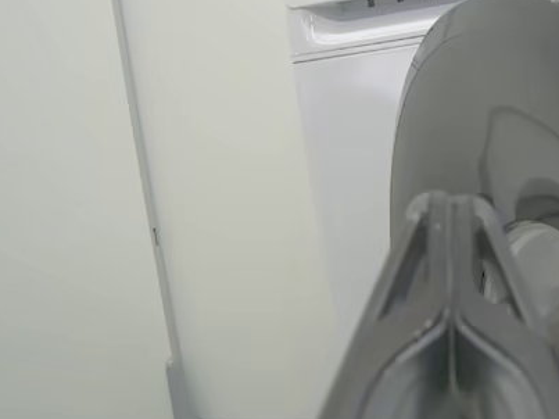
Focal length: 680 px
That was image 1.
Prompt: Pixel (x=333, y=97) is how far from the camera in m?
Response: 0.47

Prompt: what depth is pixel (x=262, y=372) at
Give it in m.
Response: 1.32

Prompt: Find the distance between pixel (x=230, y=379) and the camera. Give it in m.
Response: 1.36

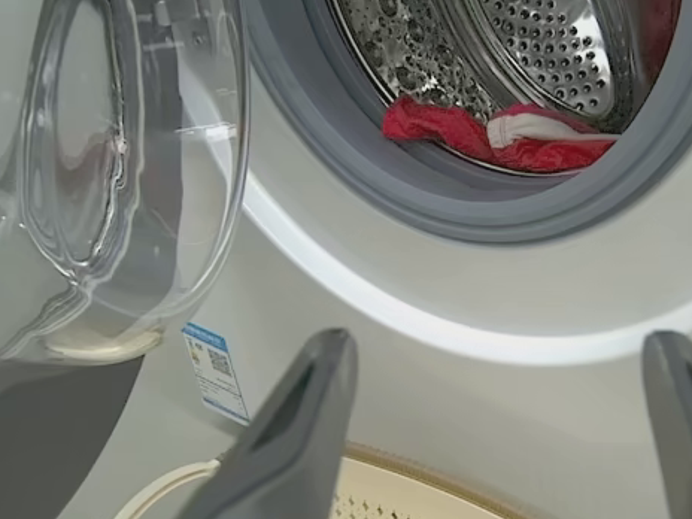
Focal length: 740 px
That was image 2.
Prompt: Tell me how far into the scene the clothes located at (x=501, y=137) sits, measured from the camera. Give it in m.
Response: 0.48

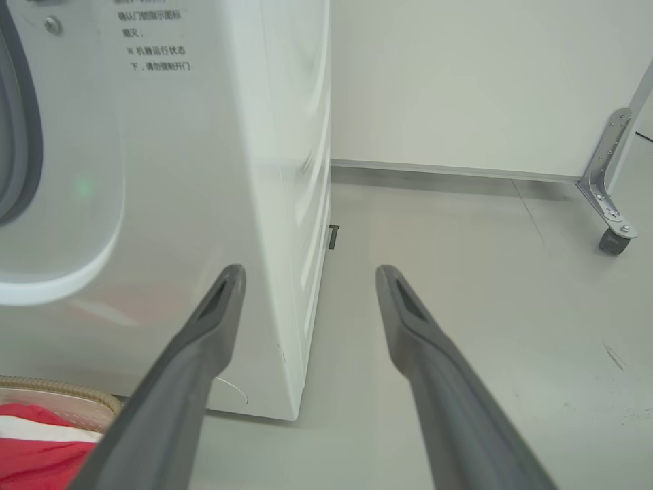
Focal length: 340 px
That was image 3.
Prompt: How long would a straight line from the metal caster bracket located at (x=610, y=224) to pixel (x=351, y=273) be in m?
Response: 0.49

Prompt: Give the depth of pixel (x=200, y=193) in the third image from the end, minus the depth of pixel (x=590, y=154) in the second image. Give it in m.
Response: 0.85

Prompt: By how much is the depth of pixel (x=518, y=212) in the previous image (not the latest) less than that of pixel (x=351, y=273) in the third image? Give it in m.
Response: 0.21

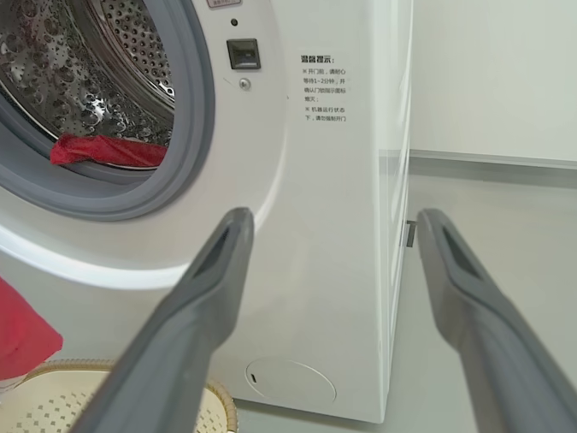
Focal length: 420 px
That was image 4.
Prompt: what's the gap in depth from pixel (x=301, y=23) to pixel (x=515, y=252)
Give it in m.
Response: 0.48

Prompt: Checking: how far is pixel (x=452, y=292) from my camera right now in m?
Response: 0.08

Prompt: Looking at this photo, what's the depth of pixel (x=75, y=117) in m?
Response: 0.57

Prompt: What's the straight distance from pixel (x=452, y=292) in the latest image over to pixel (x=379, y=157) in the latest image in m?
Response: 0.22

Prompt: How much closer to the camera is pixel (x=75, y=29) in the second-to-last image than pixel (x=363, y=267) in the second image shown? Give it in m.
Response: 0.37

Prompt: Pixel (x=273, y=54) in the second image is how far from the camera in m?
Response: 0.47

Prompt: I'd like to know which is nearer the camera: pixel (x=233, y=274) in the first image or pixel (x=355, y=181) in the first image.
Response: pixel (x=355, y=181) in the first image

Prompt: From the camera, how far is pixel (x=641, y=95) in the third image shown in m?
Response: 0.62

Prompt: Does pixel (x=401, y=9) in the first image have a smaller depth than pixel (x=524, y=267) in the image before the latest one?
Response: Yes

